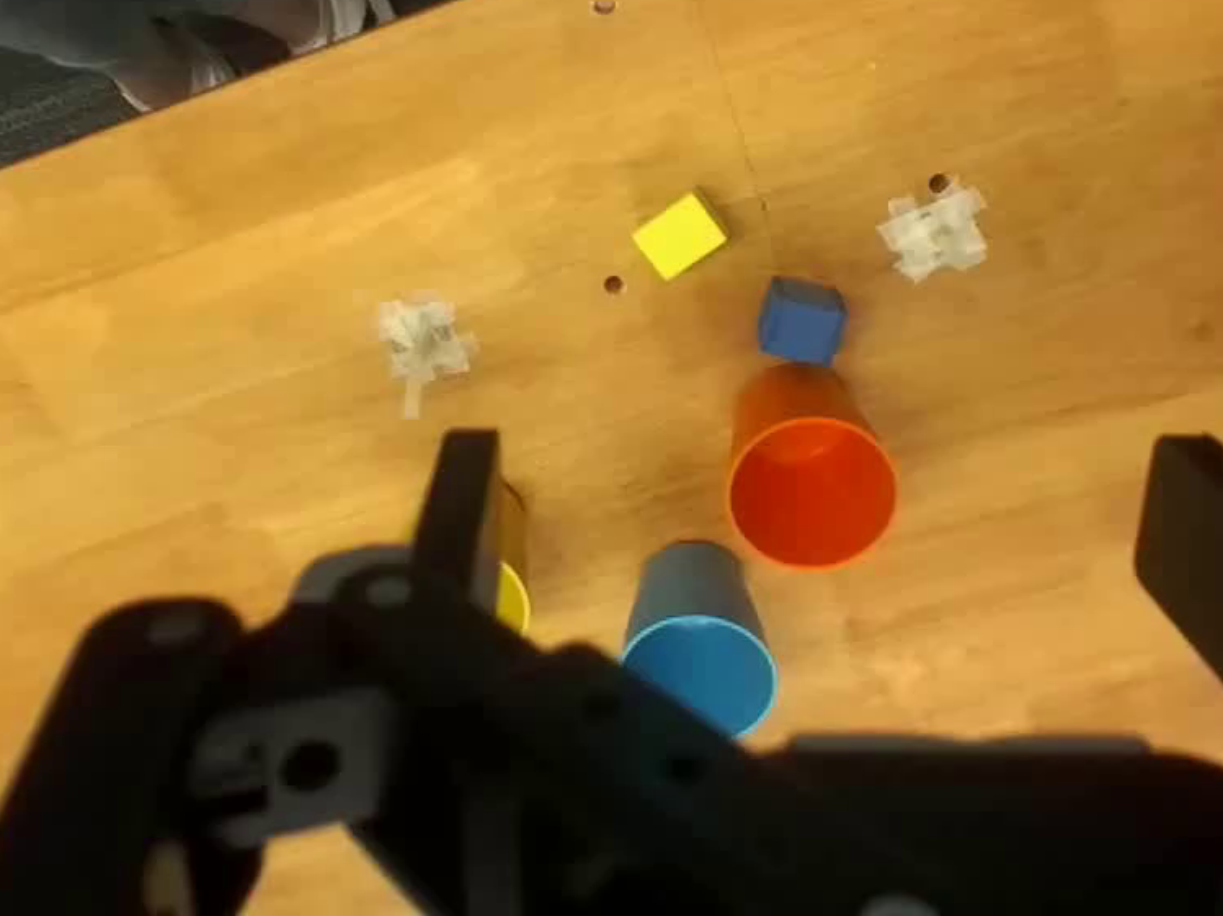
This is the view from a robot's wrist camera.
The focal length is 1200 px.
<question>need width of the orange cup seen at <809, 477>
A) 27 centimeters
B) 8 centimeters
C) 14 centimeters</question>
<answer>B</answer>
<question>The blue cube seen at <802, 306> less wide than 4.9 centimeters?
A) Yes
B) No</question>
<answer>A</answer>
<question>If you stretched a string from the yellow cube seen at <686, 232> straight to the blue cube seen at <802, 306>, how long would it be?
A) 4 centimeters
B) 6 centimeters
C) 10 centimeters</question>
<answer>B</answer>
